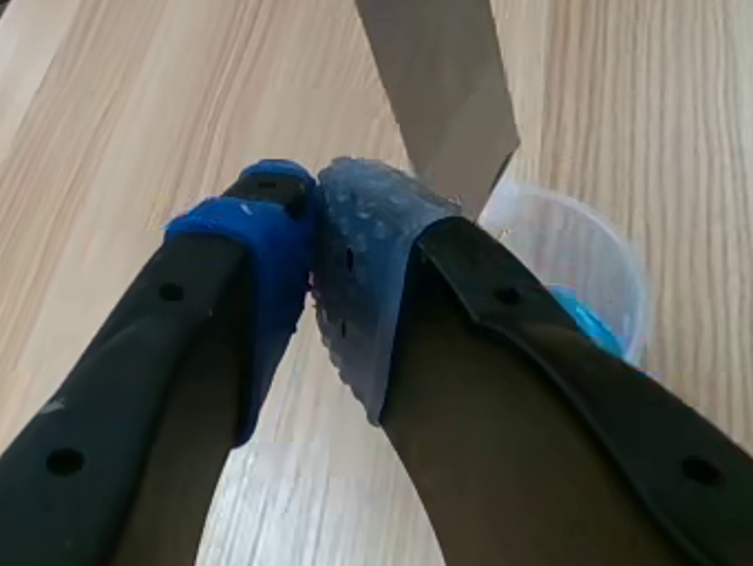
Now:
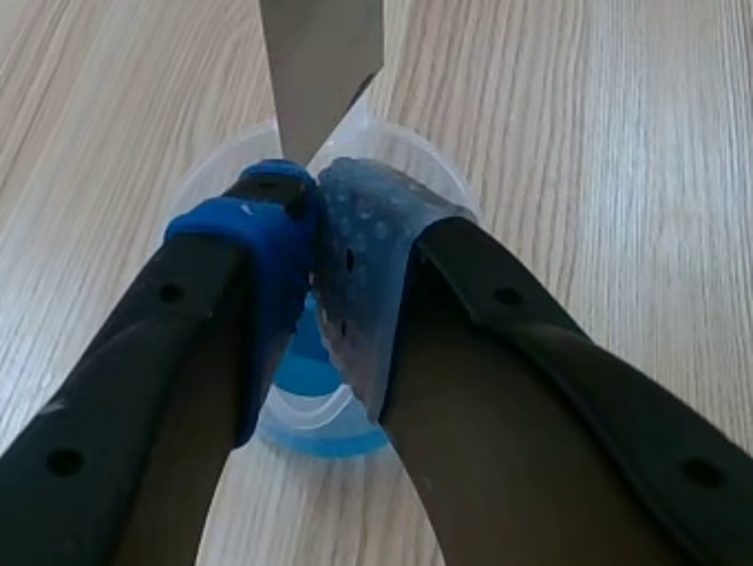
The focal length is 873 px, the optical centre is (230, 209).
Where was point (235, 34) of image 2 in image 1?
[379, 113]
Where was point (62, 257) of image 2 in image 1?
hidden
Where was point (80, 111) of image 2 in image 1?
hidden
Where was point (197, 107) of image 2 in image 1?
hidden
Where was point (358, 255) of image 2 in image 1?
on the gripper
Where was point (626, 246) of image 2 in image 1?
out of view
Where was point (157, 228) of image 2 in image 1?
hidden
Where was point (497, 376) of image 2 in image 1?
on the gripper
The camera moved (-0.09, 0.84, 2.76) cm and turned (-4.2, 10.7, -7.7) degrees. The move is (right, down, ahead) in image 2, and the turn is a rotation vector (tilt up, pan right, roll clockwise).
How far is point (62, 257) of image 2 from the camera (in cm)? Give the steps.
Match in image 1: hidden, so can't triangulate
Estimated depth ≈ 36.7 cm
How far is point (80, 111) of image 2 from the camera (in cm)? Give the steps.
Match in image 1: hidden, so can't triangulate
Estimated depth ≈ 41.4 cm
